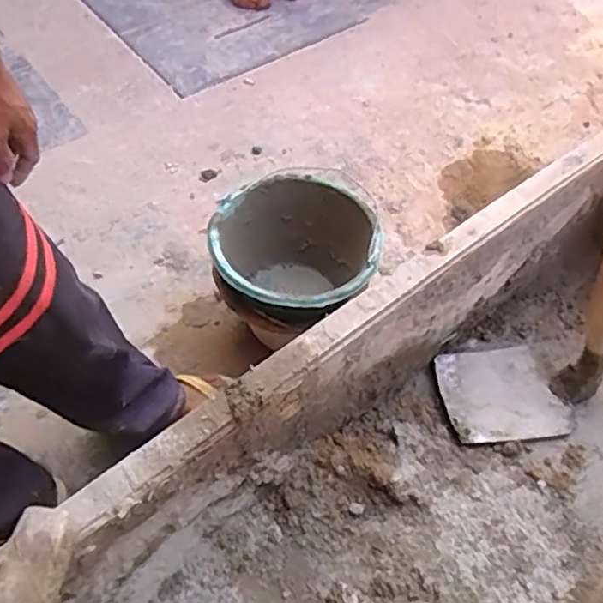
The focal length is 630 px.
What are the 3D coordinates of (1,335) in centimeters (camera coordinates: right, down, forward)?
(-31.5, 3.6, 66.5)

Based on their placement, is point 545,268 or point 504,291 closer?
point 504,291

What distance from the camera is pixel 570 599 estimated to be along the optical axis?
35.66 inches

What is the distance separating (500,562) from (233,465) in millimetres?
419

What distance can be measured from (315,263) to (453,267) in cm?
33.4

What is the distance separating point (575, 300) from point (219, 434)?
0.778 metres

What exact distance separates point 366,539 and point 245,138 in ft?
3.058

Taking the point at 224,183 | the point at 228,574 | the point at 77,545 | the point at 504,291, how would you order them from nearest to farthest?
the point at 77,545 < the point at 228,574 < the point at 504,291 < the point at 224,183

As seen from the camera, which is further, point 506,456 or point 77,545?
point 506,456

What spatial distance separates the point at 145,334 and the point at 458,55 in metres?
1.139

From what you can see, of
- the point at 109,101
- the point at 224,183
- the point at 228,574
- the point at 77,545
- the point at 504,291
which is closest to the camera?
the point at 77,545

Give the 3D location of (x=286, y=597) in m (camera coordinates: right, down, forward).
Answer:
(-0.022, 0.419, 0.887)

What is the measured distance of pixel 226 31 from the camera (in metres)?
1.690

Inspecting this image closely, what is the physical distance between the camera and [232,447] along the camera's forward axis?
0.749 metres

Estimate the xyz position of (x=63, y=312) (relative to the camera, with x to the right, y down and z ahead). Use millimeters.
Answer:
(-256, 12, 679)

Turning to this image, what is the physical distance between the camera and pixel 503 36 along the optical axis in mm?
1728

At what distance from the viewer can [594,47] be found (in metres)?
1.744

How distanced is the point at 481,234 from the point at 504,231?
5.8 cm

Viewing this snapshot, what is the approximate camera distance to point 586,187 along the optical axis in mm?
1039

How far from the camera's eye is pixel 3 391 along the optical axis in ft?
3.467

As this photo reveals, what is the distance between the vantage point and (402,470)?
935 millimetres

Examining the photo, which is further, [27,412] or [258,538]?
[27,412]

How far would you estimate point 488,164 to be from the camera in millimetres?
1434
